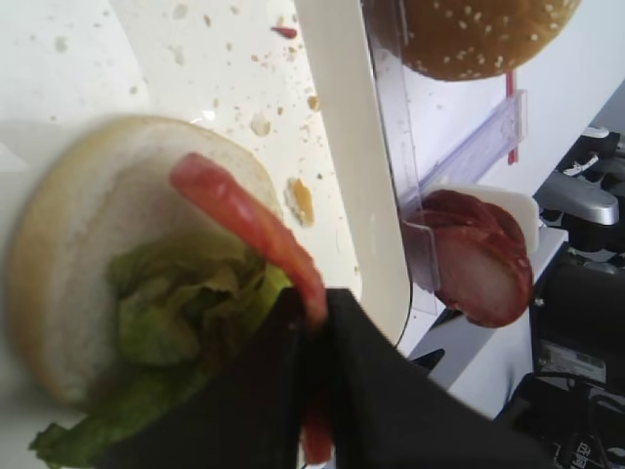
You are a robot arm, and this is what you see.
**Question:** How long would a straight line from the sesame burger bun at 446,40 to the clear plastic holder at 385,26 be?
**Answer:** 0.025 m

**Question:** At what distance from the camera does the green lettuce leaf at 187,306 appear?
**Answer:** 0.138 m

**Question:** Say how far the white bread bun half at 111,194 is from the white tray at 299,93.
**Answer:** 0.088 m

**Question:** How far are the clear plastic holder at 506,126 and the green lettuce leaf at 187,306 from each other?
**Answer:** 0.270 m

